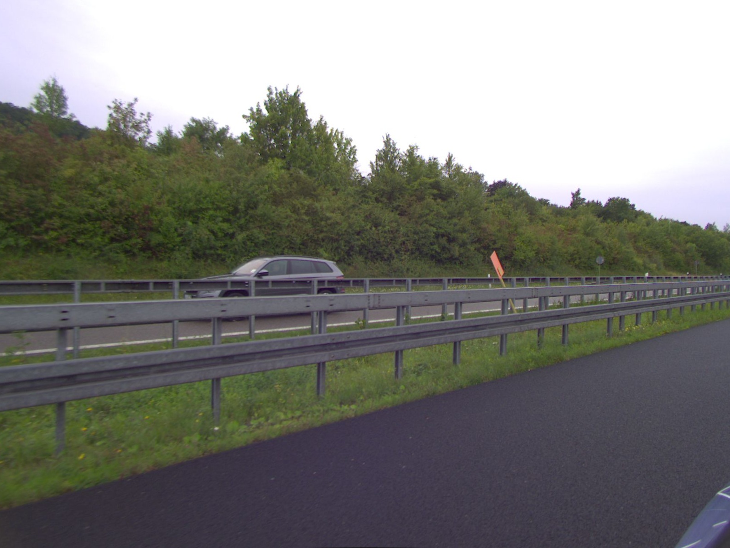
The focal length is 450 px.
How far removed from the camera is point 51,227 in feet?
58.6

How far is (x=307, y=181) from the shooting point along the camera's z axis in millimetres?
27613

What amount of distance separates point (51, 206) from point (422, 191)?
22.9 meters

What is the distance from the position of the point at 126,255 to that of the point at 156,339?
13.5 meters

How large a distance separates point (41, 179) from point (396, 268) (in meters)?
18.8

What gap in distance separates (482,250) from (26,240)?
3053cm

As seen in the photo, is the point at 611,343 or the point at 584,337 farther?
the point at 584,337

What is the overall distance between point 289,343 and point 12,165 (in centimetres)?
1625

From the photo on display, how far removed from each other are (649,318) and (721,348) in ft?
19.1

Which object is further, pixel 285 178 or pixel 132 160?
pixel 285 178

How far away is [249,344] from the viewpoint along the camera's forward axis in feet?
26.0

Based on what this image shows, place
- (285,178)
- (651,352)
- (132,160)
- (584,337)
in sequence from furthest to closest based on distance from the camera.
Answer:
(285,178) > (132,160) > (584,337) > (651,352)

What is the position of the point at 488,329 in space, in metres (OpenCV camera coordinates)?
(1.93, 0.82, 7.04)

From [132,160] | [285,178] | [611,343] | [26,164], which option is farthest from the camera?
[285,178]

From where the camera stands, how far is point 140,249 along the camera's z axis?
20.4 m

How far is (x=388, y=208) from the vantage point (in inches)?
1227

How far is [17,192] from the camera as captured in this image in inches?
689

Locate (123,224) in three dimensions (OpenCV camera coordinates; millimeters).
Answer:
(-10448, -2067, 19704)

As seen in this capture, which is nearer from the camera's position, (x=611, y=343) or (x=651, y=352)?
(x=651, y=352)

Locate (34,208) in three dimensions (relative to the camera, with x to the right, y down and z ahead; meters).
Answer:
(-12.92, -2.47, 17.82)

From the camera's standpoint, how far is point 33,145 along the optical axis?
18.7 meters

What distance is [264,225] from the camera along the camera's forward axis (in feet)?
77.6

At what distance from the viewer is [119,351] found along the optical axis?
685 cm
